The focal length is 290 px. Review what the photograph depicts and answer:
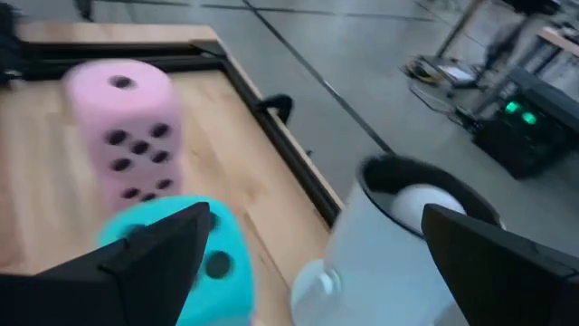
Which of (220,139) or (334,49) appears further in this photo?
(334,49)

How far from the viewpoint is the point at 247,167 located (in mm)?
438

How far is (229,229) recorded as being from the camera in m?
0.18

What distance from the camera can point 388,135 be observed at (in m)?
2.21

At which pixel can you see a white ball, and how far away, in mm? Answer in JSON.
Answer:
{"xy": [411, 201], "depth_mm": 220}

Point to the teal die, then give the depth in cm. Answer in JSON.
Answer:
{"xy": [222, 265], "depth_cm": 16.6}

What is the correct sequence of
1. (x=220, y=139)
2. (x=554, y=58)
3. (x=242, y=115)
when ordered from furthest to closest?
(x=554, y=58) → (x=242, y=115) → (x=220, y=139)

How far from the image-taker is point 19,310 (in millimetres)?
40

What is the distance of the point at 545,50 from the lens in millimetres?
2399

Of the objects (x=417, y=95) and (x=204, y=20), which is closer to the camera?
(x=204, y=20)

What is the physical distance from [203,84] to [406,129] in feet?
6.93

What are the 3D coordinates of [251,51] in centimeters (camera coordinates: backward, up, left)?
(-248.4, 95.9, 32.3)

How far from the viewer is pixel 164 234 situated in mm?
77

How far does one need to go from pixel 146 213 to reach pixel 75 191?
0.23 meters

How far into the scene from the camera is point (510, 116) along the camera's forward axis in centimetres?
233.9

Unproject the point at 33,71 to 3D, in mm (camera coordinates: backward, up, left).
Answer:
(-425, 135, 374)

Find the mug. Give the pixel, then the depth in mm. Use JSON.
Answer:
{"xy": [397, 249], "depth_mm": 183}

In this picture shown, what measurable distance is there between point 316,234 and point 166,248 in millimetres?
331

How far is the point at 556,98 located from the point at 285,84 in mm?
2011

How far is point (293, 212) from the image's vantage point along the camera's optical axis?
406 millimetres
